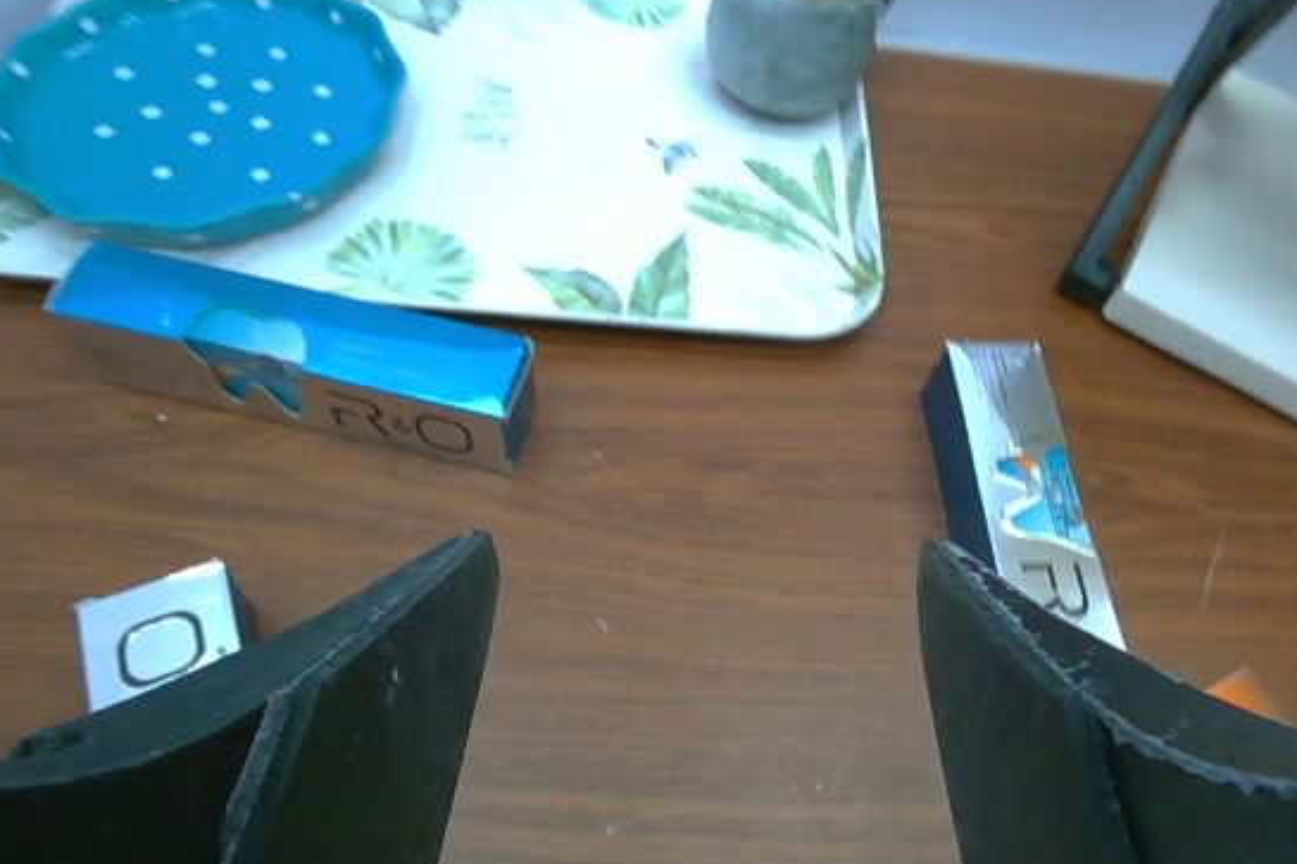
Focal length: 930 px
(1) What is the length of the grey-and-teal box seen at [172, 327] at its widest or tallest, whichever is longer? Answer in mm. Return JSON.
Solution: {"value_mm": 194}
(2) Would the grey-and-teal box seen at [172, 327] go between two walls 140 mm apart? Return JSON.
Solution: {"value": true}
